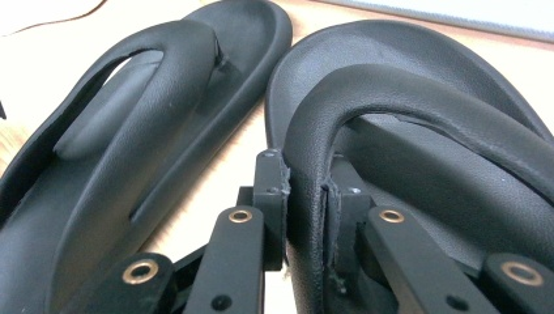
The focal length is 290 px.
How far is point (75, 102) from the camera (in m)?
0.153
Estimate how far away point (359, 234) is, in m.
0.074
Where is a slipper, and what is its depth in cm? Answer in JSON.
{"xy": [105, 169], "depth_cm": 12.4}
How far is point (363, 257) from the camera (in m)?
0.072
